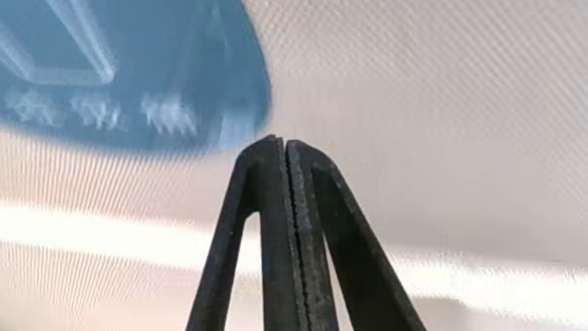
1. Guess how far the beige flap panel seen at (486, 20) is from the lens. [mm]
approx. 112 mm
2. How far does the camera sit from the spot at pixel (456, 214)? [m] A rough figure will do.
approx. 0.16 m
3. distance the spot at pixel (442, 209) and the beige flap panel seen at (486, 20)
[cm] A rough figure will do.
approx. 6 cm
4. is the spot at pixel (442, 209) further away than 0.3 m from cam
no
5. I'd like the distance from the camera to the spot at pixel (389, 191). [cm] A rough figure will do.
approx. 16 cm
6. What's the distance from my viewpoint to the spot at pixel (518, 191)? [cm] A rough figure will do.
approx. 15 cm
